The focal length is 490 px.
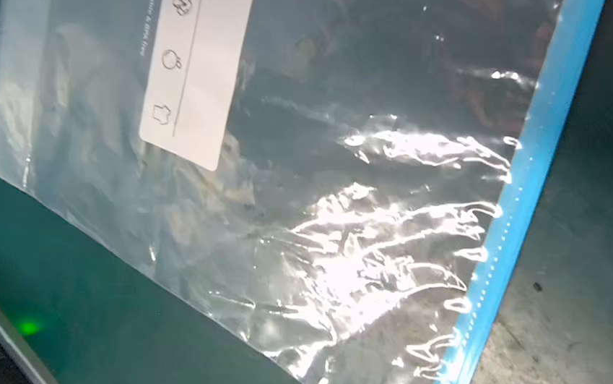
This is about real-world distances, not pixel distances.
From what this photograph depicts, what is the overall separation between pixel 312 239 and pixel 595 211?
109 mm

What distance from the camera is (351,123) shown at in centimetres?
19.8

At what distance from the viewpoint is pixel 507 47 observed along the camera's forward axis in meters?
0.167

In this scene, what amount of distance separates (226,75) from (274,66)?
2.8 cm

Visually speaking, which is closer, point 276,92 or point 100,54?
point 276,92

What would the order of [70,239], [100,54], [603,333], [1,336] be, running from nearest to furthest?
[603,333] < [100,54] < [70,239] < [1,336]

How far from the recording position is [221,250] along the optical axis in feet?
0.798

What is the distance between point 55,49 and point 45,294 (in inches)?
5.87

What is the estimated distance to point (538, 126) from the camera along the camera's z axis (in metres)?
0.166

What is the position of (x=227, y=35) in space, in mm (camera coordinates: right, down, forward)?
(-37, -69, 224)

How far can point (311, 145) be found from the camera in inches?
8.22

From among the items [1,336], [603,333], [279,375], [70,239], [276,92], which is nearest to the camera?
[603,333]

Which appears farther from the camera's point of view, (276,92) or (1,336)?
(1,336)

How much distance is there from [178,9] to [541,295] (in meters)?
0.199

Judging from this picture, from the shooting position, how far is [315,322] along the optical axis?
22.2 cm

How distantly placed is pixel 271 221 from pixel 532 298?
111 mm

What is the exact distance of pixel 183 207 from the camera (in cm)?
25.2

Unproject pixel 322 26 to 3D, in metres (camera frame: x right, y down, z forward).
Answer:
(0.007, -0.065, 0.198)

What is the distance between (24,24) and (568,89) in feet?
1.018

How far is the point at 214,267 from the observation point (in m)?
0.248

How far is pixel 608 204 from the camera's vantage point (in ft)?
0.526

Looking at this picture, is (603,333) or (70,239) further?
(70,239)

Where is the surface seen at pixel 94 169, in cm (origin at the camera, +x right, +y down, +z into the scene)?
(-12.3, -1.4, 28.5)
